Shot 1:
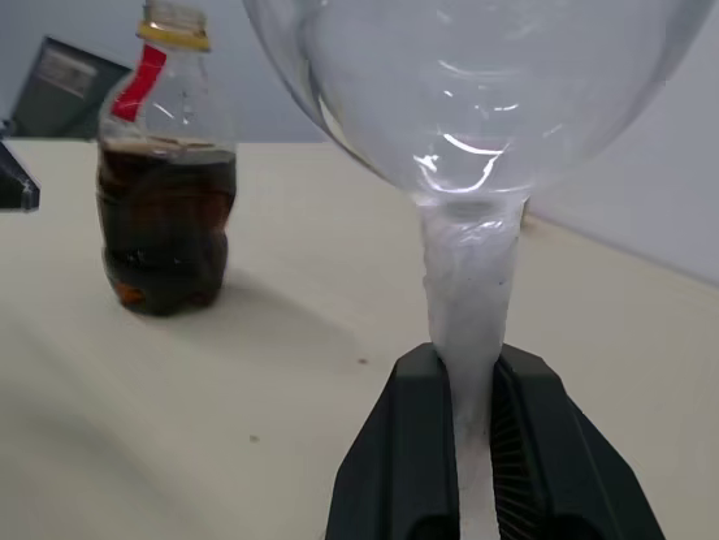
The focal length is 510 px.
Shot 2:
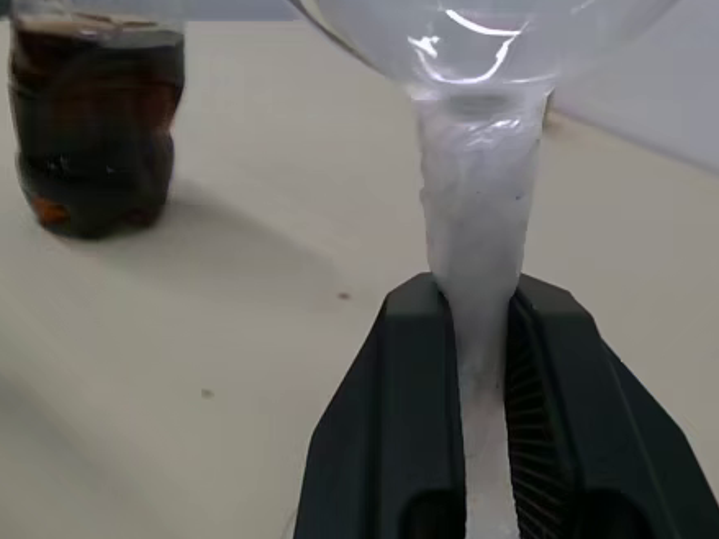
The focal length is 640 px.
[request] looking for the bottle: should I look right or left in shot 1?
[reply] left
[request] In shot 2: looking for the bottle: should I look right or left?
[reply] left
